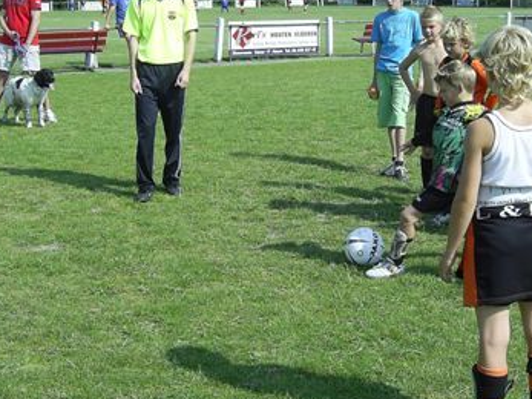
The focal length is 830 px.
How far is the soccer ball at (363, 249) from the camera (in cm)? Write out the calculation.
Endpoints: (343, 247), (384, 247)
True size ≈ 29.6 cm
Size in pixels = 384 - 343 = 41 px
Depth = focal length · true size / size in pixels = 830 · 29.6 / 41 = 599.2 cm
